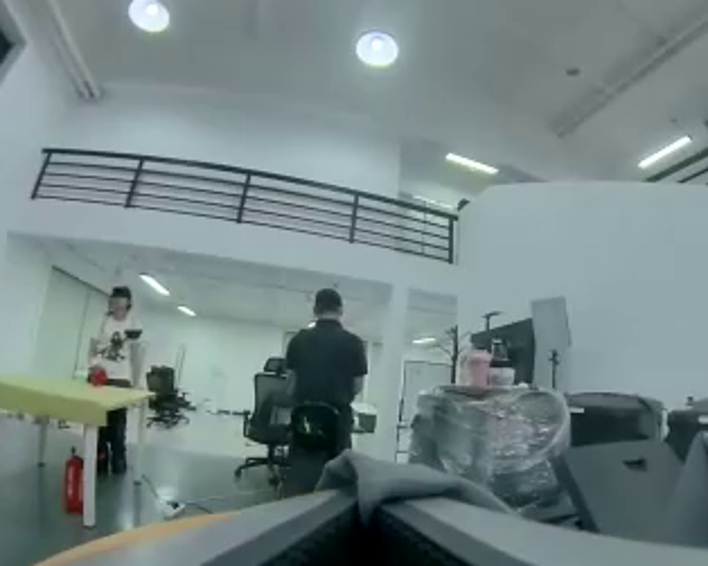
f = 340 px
Please compute the straight-line distance between the surface at (461,120) and the surface at (343,158). Roughly is fine.

7 ft.

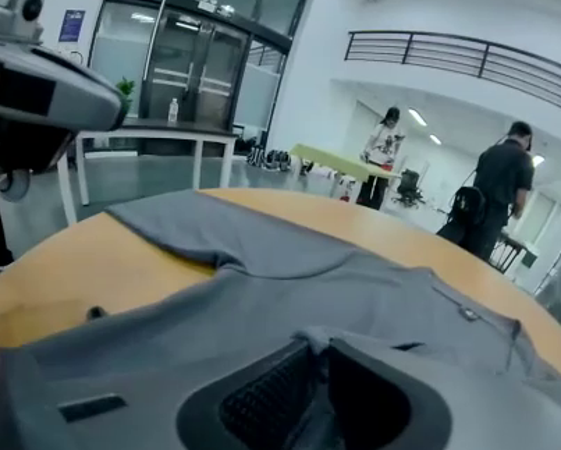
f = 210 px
Please compute the straight-line distance between the surface at (497,192) and the surface at (411,236). Roughly is fine.

4 ft.

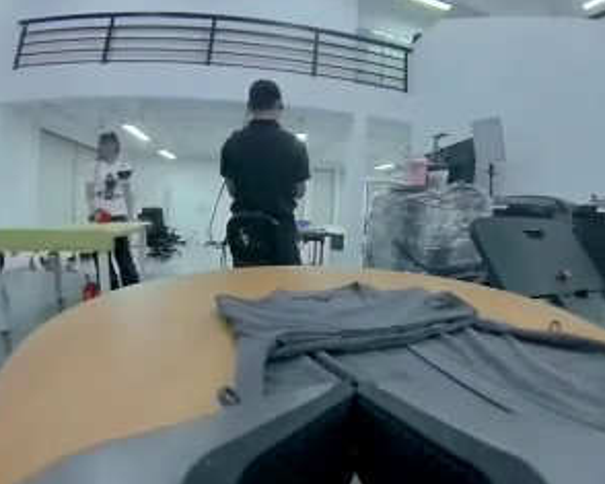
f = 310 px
Please compute the straight-line distance between the surface at (328,186) and the surface at (272,62). Roughly is fine.

16 ft.

